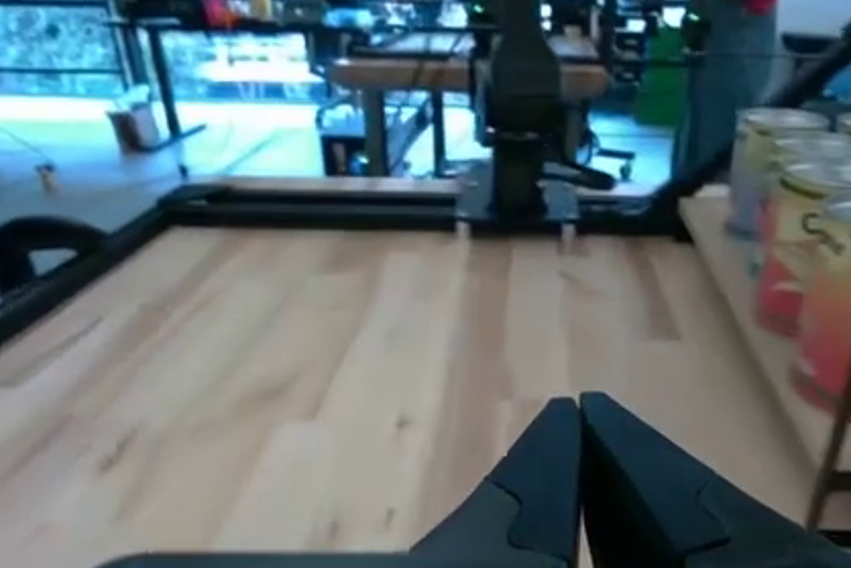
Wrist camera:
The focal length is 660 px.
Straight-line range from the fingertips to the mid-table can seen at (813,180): 0.310 m.
